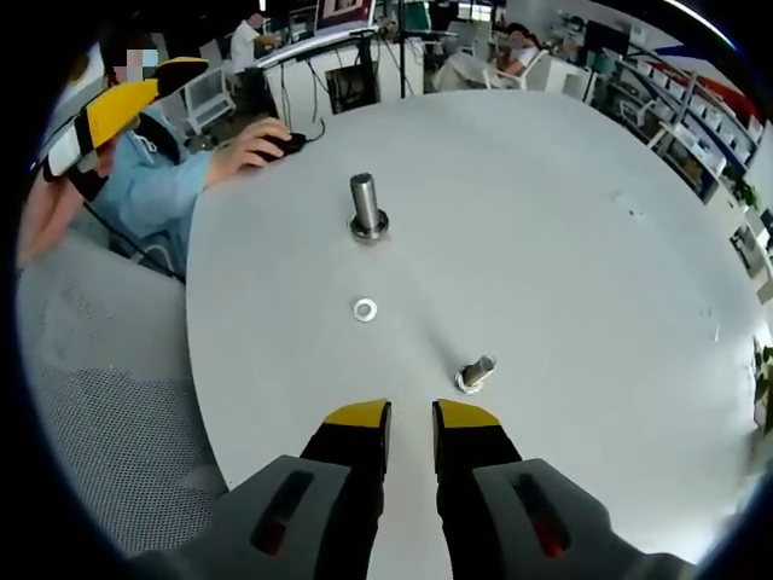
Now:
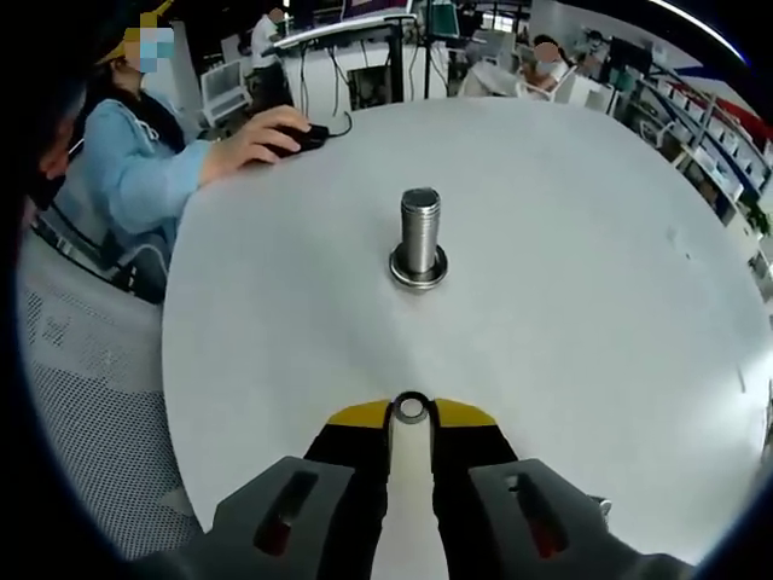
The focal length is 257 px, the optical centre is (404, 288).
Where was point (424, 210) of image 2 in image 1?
[363, 185]
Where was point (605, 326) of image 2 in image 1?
[525, 262]
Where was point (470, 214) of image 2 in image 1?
[413, 190]
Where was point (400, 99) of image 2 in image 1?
[374, 99]
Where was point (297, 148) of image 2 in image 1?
[281, 153]
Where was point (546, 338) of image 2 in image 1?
[467, 269]
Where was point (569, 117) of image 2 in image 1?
[526, 102]
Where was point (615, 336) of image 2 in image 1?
[535, 269]
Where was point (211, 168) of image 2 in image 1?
[214, 173]
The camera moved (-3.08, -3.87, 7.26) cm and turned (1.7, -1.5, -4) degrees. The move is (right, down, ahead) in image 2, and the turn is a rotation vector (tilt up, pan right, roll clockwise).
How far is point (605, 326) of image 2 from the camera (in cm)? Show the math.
Same point in image 1: (525, 262)
Lens distortion: too large to triangulate
Depth by eye ≈ 14.9 cm
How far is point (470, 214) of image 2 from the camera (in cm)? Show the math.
Same point in image 1: (413, 190)
Lens distortion: small
Corrected for the turn = (413, 190) rotated by (-1.7, 1.5, 4) degrees = (426, 200)
Parallax in x = 426 - 470 = -44 px
Pixels from centre = 426 - 404 = 22 px
Depth = (focal length · move right - pixels from centre · move ahead) / parallax = (257 · (-3.08) - 22 · 7.26) / (-44) = (-791.56 - 159.72) / (-44) = -951.28 / (-44) = 21.6 cm
